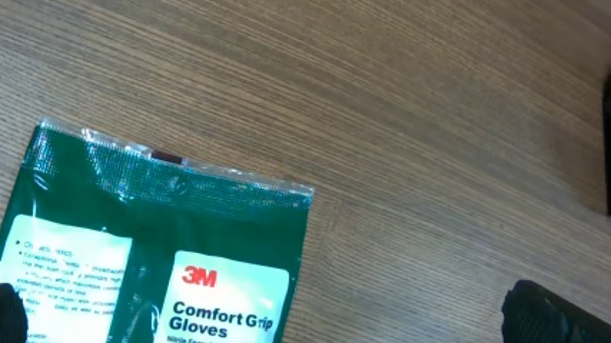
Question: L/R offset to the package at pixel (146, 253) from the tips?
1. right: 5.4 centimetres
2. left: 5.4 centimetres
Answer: 2. left: 5.4 centimetres

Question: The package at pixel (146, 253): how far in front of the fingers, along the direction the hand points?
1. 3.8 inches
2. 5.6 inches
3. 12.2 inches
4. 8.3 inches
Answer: 1. 3.8 inches

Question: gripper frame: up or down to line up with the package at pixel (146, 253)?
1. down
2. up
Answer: 1. down

